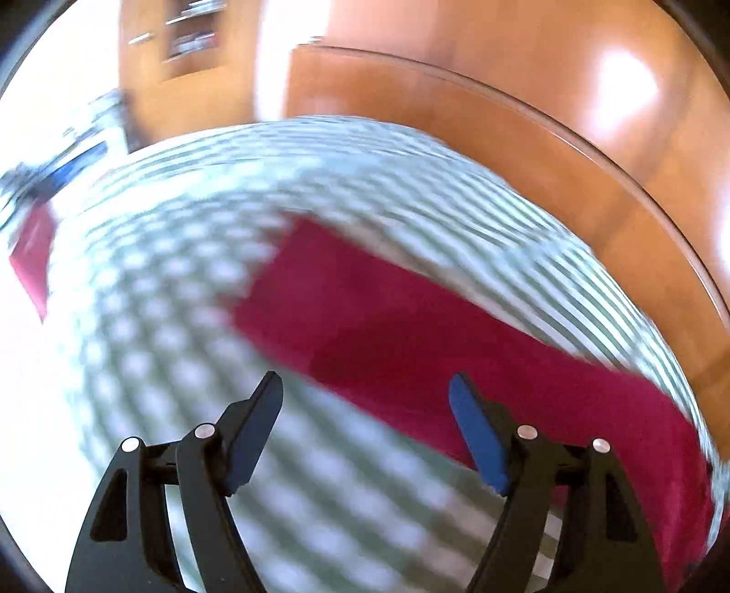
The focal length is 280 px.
What's the camera depth reading for the point at (x=351, y=134), in centimeters? No need to be exact. Digits only.
Answer:
35
If I'm looking through this camera, how far away is the point at (x=146, y=305), in centimeters? No need to be exact. Digits only.
Answer:
14
How much distance separates the camera from the point at (x=323, y=266), in centimeters? No need to be exact. Digits only.
Answer:
19
